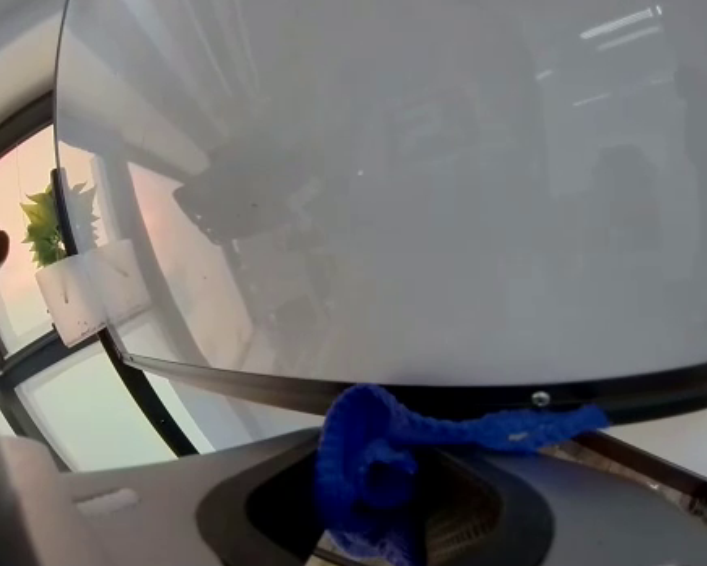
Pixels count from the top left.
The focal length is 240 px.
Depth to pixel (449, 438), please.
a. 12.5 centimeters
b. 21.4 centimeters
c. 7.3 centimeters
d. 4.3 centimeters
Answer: c
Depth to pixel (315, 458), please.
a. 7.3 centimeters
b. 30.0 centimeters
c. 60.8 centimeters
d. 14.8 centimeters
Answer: a
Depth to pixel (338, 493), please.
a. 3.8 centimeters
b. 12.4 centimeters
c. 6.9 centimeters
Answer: c
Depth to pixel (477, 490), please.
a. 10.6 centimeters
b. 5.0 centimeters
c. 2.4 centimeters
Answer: b
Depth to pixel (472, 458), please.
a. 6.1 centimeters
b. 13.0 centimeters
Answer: a
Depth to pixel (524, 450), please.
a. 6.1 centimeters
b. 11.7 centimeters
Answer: a
